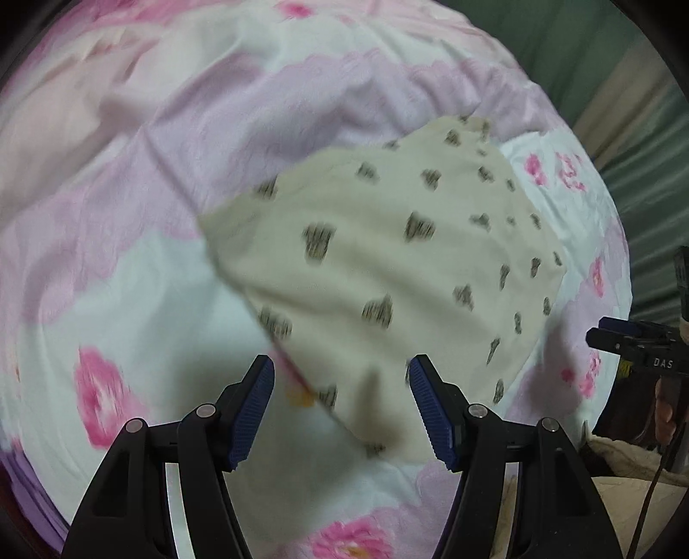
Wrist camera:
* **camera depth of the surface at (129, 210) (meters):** 0.118
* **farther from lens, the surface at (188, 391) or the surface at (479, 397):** surface at (479, 397)
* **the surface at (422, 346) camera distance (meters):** 0.167
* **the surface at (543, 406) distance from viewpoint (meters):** 0.208
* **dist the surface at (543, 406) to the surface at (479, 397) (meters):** 0.120
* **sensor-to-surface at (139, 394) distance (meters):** 0.106
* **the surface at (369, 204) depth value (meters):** 0.165
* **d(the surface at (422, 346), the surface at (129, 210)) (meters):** 0.208
